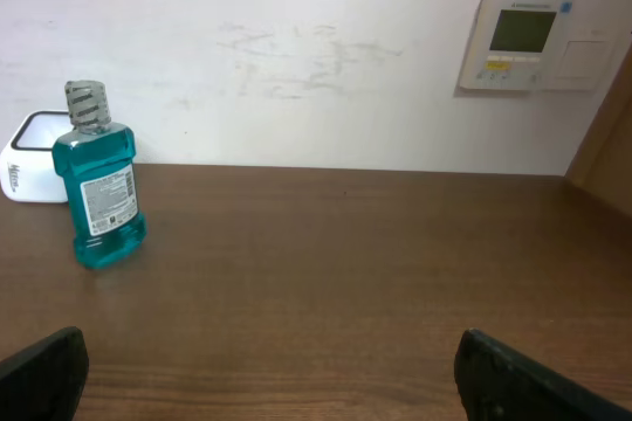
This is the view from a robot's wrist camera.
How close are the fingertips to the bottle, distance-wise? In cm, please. approximately 29.7 centimeters
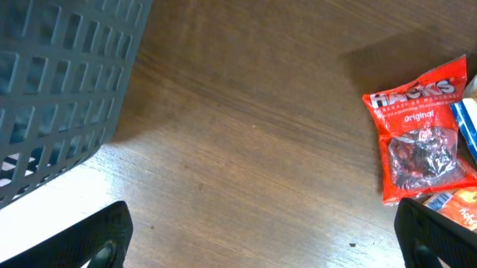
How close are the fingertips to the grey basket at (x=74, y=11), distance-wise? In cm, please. approximately 20.6 centimeters
